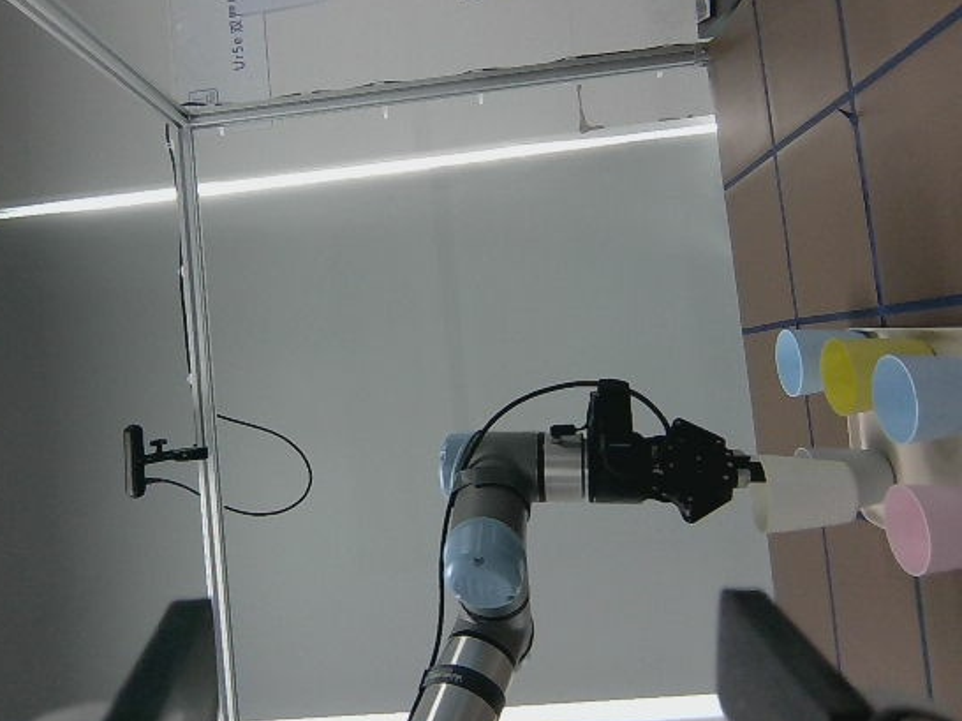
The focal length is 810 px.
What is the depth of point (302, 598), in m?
2.315
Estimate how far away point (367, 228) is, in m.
2.373
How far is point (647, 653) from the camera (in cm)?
207.0
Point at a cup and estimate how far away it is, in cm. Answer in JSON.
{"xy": [920, 512], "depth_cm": 67.2}
